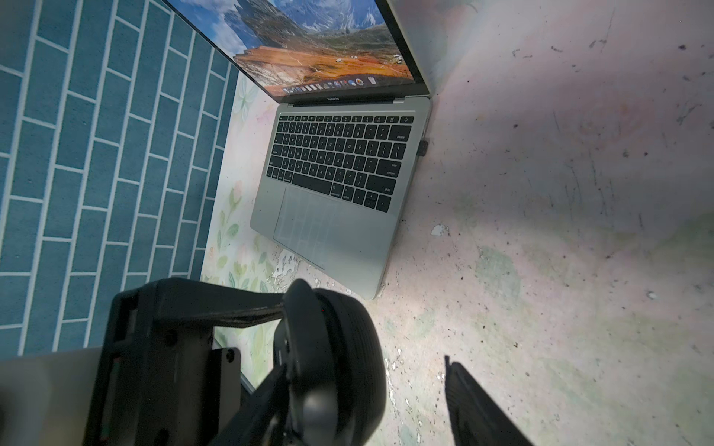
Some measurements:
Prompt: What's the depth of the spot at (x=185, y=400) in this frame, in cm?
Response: I'd estimate 11.2 cm.

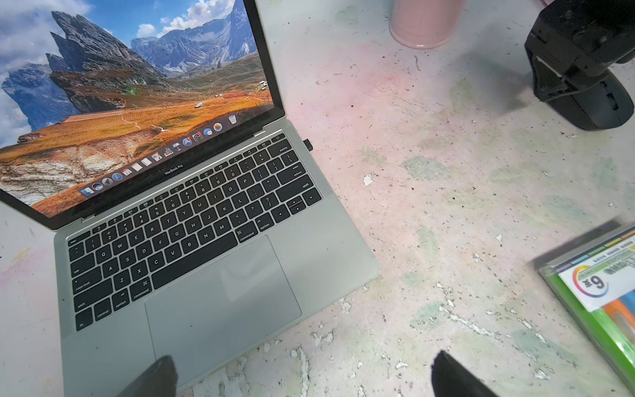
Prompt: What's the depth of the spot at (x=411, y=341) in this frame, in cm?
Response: I'd estimate 22.5 cm.

